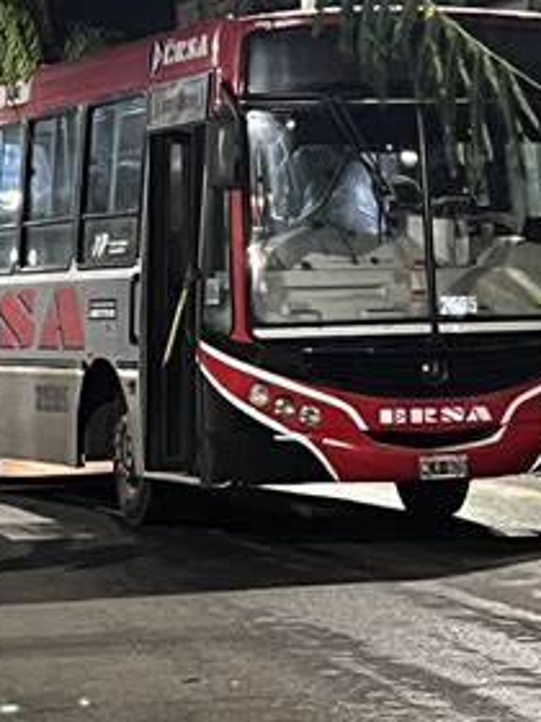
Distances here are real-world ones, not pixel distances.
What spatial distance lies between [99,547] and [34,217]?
3.37 m

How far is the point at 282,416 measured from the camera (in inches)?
610

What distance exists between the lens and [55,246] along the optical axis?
18423mm

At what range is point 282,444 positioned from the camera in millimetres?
15491

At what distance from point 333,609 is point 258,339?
2.45 metres

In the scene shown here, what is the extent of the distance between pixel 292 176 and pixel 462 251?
1.18m

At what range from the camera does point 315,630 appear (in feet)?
42.0

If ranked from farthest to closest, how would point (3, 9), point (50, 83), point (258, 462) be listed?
point (50, 83)
point (258, 462)
point (3, 9)

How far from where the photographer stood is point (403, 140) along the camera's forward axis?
51.6 ft

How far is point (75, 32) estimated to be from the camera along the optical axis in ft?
65.9

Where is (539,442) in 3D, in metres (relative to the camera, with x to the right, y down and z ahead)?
(1.66, 0.50, 16.02)

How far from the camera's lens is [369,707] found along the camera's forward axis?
10.6 metres

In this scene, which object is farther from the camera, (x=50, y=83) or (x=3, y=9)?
(x=50, y=83)

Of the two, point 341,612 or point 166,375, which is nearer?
point 341,612

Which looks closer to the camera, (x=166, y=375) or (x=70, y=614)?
(x=70, y=614)

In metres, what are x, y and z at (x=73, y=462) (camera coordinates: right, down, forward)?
(-1.37, 0.70, 17.85)

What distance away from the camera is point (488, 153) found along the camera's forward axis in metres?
6.70

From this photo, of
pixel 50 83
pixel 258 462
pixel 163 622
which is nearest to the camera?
pixel 163 622

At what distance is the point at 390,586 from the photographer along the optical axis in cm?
1448

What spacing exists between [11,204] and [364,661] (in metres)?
8.33

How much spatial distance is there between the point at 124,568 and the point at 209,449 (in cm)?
88

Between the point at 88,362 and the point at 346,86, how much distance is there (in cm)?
317

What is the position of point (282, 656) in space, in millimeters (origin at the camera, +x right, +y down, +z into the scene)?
(52, 1367, 12034)
